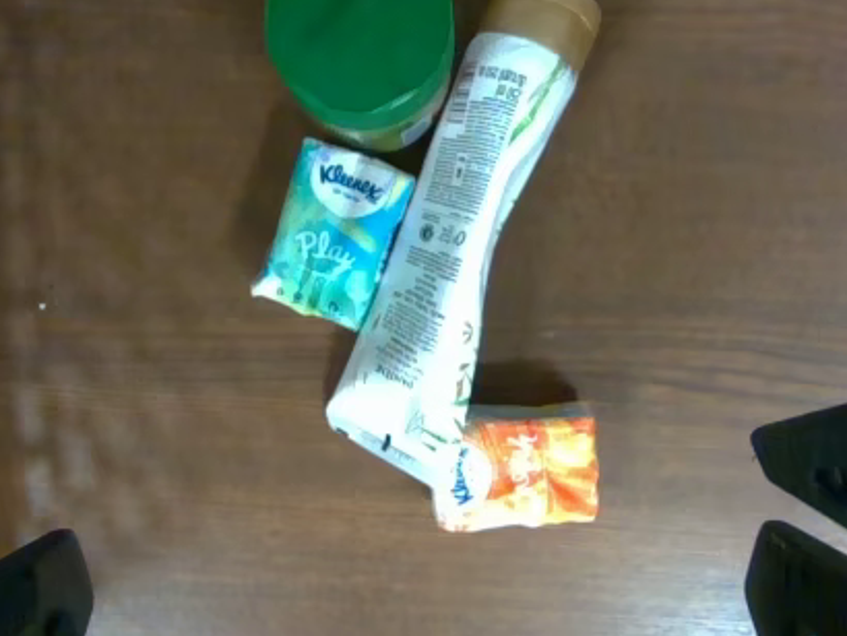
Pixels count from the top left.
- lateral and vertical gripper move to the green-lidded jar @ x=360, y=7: left: 21mm; up: 70mm
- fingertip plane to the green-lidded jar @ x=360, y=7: 185mm
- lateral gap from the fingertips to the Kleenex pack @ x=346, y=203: left: 33mm
